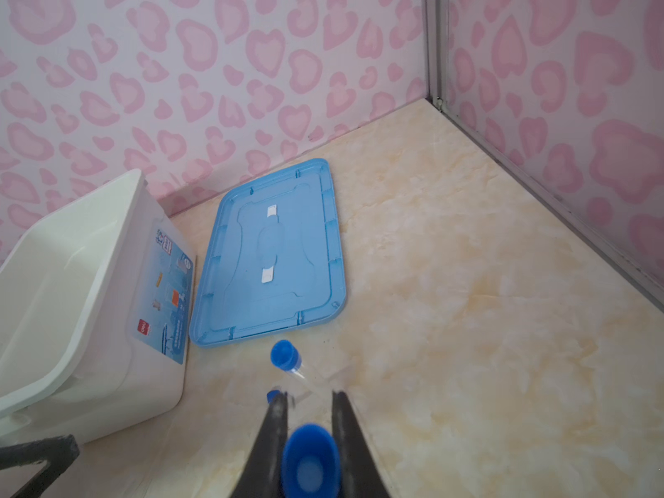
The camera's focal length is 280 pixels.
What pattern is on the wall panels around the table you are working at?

Pink hearts

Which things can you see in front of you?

I can see a white plastic bin, a flat blue lid, some clear items with blue caps, a dark object at the left edge, and my gripper fingers.

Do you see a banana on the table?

No, there is no banana in view.

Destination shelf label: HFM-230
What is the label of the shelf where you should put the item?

The item should go on the shelf labelled HFM-230.

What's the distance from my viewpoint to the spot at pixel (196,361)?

38cm

